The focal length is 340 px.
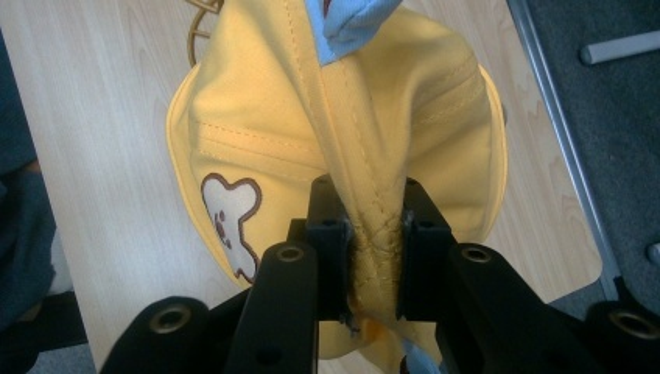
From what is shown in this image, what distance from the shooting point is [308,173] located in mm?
124

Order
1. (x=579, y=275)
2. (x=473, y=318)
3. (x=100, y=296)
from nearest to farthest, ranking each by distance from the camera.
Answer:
(x=473, y=318)
(x=100, y=296)
(x=579, y=275)

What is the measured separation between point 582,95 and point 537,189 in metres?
1.090

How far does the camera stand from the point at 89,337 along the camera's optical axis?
0.334m

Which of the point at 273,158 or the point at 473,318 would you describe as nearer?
the point at 473,318

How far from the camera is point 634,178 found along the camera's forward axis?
1.247 m

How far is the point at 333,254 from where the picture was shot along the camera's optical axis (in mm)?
79

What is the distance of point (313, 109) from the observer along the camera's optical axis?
8.3cm

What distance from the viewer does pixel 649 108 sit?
1.295m

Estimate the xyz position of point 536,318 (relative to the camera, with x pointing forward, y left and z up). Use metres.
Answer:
(0.055, -0.034, -0.022)

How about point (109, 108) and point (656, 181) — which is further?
point (656, 181)

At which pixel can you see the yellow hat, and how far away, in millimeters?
[343,156], 83 millimeters

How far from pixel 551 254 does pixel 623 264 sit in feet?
3.571

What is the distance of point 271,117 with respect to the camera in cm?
12.4

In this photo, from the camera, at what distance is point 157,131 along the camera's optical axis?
0.367 meters

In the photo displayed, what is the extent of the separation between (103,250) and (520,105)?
1.748 ft

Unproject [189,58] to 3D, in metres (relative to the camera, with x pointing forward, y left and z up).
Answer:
(0.381, 0.159, 0.145)

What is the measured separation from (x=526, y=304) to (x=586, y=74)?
1.578 meters
